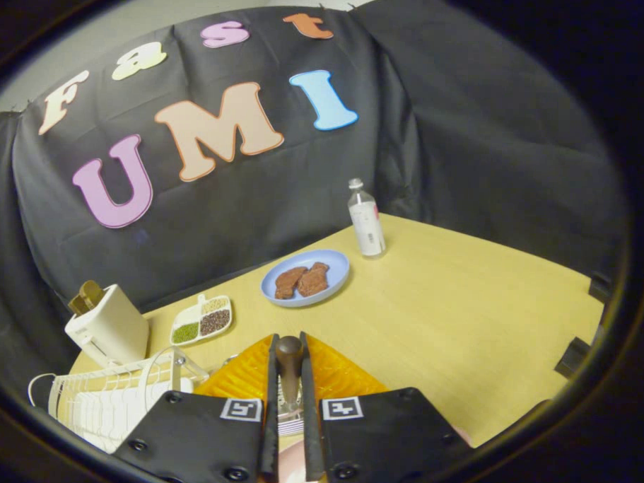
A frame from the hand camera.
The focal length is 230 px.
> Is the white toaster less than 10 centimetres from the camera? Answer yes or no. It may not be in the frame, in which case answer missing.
No.
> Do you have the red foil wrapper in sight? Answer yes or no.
No.
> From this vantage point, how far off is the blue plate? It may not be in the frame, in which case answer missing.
52.3 centimetres.
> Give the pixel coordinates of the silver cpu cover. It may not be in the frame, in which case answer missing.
missing
